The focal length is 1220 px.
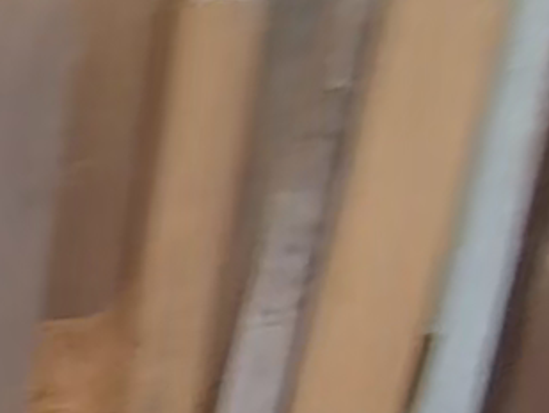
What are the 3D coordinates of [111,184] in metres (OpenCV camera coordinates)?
(-0.152, -0.021, 1.132)

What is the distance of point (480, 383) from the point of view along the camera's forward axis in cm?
130.2

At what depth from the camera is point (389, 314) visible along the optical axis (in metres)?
1.276

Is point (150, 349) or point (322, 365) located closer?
point (150, 349)

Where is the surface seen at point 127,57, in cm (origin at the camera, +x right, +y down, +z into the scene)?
(-13.4, -13.4, 110.8)

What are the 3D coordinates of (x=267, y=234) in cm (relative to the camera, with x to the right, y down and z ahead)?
(-0.7, 2.8, 122.8)

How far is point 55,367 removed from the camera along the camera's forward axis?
116.0cm

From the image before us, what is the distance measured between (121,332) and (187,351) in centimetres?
8.7

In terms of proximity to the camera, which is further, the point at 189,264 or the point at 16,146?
the point at 189,264

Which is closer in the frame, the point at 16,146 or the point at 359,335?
the point at 16,146

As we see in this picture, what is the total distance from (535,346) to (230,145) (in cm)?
48.5

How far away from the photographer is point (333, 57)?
1.203 meters

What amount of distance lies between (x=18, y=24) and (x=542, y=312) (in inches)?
28.98

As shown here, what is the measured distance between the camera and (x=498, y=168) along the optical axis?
1.210 meters

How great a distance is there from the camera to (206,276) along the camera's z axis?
1197 mm

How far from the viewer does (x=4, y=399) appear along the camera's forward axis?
3.353 feet

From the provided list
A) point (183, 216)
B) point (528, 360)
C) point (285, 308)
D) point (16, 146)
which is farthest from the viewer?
point (528, 360)

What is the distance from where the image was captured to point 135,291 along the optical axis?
1.157 metres

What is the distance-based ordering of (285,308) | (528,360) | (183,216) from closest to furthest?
(183,216) < (285,308) < (528,360)

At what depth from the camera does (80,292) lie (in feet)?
3.787

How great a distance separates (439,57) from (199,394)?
417 mm

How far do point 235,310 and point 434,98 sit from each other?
29.1 cm

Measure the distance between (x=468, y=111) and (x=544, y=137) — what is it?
0.076m
